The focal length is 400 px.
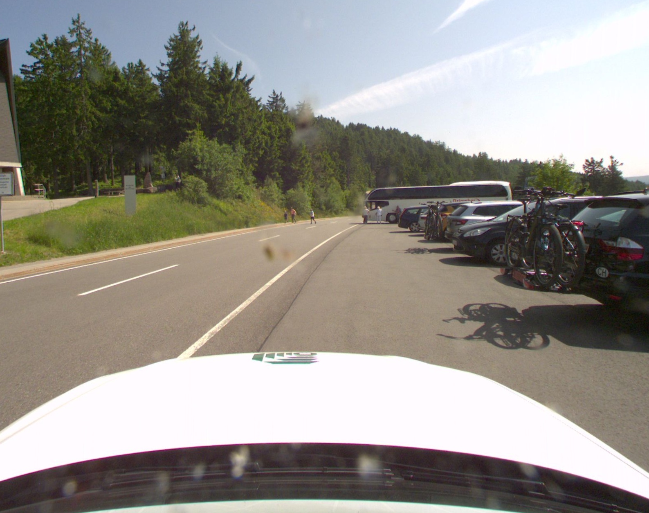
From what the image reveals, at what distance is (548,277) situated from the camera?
16.1ft

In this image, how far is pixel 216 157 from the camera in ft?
116

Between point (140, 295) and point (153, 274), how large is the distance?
7.82ft

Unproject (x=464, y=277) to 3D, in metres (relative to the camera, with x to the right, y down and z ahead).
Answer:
(2.75, 0.37, 8.52)

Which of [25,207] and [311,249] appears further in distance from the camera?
[25,207]

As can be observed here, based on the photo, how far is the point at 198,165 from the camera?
35142mm

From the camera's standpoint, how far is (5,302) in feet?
22.4

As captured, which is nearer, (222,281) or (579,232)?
(579,232)

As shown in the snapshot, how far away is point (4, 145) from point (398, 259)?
3548 cm

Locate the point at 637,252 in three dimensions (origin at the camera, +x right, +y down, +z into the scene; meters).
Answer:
(3.38, -0.08, 4.81)

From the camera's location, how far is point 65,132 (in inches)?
1667

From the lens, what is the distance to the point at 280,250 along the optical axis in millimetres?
14186

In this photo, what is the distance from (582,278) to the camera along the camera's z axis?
5133 millimetres

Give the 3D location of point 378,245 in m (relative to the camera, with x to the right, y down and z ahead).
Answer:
(1.95, -0.47, 15.52)

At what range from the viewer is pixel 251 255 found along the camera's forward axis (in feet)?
42.3

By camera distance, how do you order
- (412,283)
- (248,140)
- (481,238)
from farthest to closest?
(248,140) → (481,238) → (412,283)

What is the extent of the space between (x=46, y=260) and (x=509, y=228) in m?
14.8

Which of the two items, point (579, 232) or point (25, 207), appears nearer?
point (579, 232)

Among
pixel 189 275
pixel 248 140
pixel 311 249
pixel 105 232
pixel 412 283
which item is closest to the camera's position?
pixel 412 283

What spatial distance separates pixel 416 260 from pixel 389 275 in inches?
96.1

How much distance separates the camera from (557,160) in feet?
85.3

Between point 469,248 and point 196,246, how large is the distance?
11.9 metres

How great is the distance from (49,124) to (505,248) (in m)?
55.2
